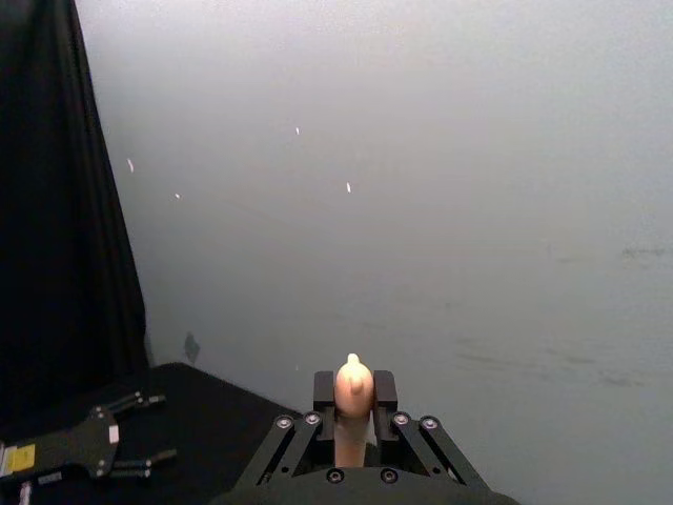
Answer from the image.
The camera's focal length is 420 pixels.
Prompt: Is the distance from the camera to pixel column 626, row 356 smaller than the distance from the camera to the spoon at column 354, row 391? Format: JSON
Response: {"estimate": false}

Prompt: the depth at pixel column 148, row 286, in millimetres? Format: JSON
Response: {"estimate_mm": 968}

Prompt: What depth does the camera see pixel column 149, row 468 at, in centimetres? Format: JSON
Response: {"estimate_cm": 40.3}

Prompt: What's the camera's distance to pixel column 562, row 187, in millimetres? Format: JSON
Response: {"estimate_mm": 367}

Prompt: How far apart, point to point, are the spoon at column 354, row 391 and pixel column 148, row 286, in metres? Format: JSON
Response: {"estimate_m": 0.933}

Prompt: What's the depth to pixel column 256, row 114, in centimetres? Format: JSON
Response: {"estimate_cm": 61.4}

